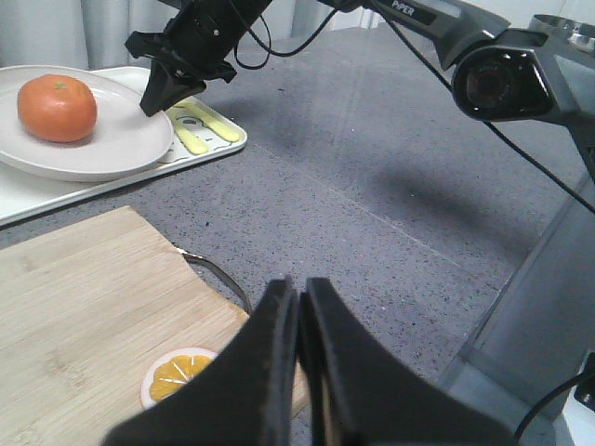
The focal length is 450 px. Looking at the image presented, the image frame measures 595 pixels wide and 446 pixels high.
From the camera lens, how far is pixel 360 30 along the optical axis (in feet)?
3.815

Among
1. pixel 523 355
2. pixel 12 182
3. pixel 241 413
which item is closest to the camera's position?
pixel 241 413

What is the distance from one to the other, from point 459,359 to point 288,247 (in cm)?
17.6

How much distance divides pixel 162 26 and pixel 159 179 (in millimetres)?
401

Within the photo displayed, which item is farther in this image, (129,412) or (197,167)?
(197,167)

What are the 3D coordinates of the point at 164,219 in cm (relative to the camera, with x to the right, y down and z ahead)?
(-12.9, 1.7, 44.0)

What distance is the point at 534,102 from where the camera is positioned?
0.361m

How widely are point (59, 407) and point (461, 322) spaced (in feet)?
1.008

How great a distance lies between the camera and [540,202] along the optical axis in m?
0.590

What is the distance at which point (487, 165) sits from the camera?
2.133 ft

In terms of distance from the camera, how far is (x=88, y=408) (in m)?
0.269

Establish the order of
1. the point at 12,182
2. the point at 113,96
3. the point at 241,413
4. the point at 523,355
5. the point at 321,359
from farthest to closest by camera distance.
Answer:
1. the point at 523,355
2. the point at 113,96
3. the point at 12,182
4. the point at 321,359
5. the point at 241,413

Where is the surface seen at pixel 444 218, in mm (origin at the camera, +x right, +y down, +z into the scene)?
(167, 19, 522)

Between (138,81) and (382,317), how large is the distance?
50.4 centimetres

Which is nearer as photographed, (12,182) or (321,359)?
(321,359)

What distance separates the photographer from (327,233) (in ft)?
1.522

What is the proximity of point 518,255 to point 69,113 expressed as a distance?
19.06 inches

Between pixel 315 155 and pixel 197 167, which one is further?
pixel 315 155

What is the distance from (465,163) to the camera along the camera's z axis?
2.113 ft

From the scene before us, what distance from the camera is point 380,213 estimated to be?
0.509 meters

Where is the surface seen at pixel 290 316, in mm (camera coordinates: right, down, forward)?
(-2, 26, 105)

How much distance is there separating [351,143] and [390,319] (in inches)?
12.28

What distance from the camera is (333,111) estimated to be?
718mm
